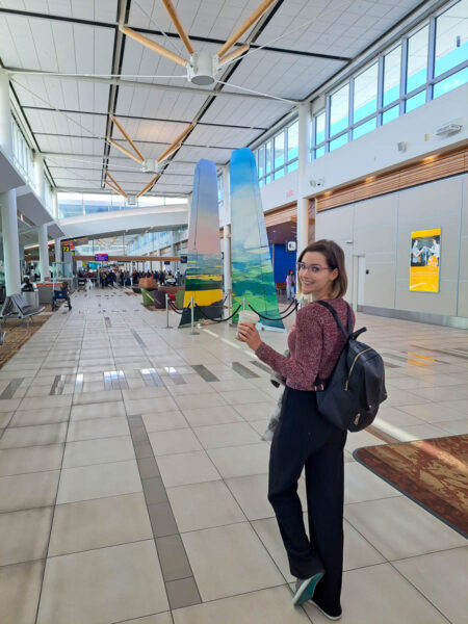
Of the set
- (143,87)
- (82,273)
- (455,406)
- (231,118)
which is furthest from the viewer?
(82,273)

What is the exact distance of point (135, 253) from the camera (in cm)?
7038

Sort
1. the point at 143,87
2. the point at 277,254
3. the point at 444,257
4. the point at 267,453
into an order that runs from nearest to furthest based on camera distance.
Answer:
1. the point at 267,453
2. the point at 444,257
3. the point at 143,87
4. the point at 277,254

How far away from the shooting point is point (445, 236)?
12523 mm

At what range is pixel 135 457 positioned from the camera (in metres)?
3.77

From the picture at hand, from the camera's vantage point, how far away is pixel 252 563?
237 centimetres

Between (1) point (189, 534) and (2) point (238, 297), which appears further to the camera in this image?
(2) point (238, 297)

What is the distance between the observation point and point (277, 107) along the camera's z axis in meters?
20.1

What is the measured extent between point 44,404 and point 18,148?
2014cm

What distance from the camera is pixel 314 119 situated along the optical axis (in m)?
19.1

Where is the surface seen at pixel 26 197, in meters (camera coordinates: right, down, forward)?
(-9.35, -5.18, 18.95)

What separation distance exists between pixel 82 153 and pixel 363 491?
28.2 m

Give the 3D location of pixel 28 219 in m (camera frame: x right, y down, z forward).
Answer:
(-11.33, -5.08, 23.20)

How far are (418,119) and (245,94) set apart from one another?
28.1 feet

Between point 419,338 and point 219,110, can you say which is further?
point 219,110

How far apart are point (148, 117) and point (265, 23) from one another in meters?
9.61

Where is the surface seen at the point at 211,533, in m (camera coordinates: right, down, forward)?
(-0.14, 1.40, 2.66)

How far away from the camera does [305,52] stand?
14695 mm

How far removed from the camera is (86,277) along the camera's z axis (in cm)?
4606

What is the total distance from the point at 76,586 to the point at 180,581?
544mm

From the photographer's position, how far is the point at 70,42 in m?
13.4

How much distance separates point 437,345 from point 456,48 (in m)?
8.51

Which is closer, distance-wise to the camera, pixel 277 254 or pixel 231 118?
pixel 231 118
